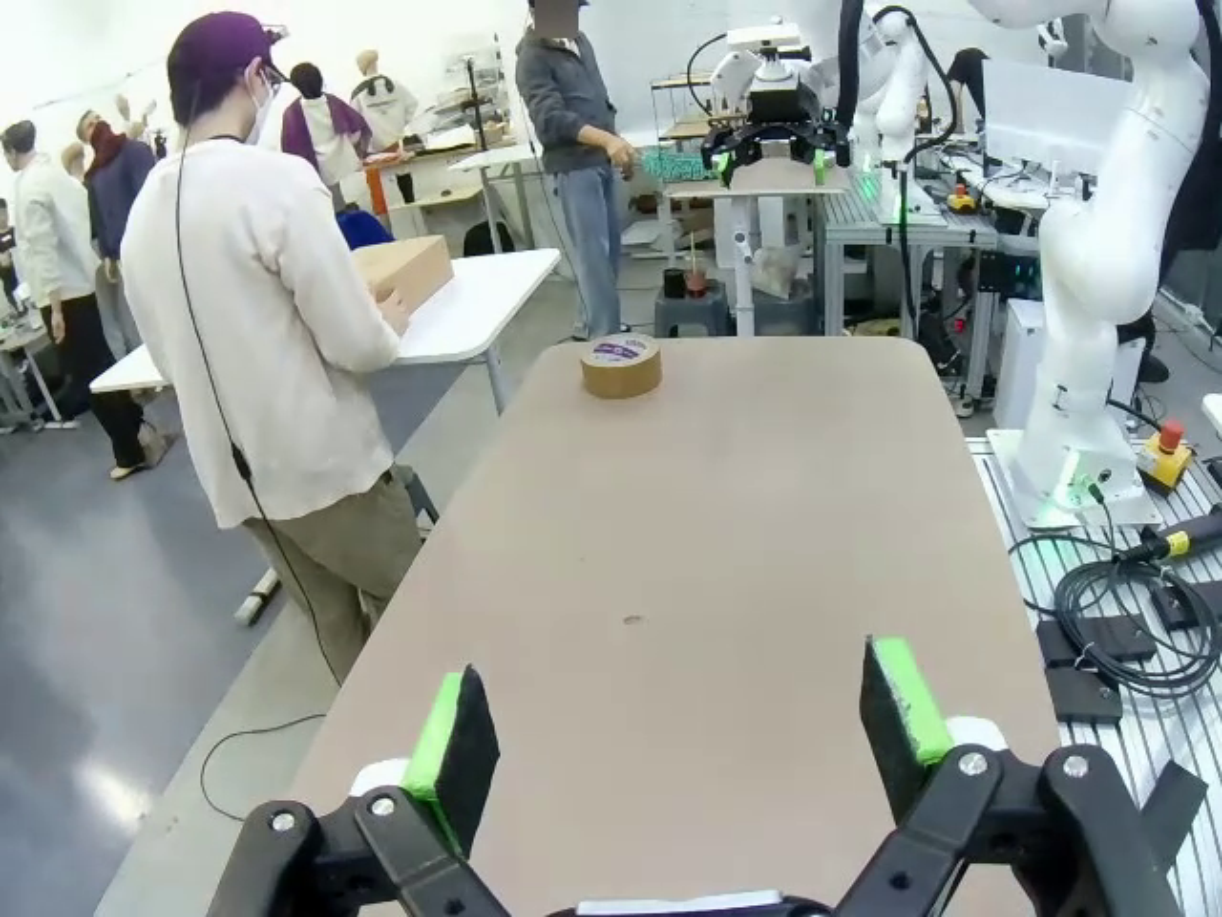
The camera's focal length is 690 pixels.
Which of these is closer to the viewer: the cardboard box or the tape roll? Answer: tape roll
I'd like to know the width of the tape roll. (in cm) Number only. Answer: 10.8
